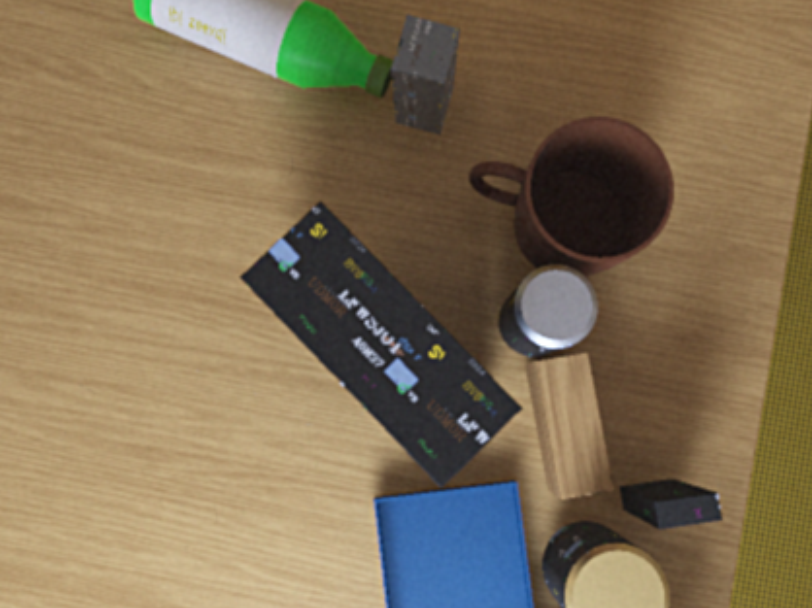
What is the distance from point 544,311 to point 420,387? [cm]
14.1 centimetres.
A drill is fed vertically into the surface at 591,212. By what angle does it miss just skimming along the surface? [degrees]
90 degrees.
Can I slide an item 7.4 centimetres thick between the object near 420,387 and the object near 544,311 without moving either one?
No.
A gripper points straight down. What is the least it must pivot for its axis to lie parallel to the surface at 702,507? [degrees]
90 degrees.
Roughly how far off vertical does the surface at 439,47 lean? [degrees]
90 degrees.
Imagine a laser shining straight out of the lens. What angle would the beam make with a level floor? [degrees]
84 degrees.
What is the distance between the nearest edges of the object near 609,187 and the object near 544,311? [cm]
0.7 centimetres.
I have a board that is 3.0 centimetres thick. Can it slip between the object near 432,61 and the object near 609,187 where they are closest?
Yes.
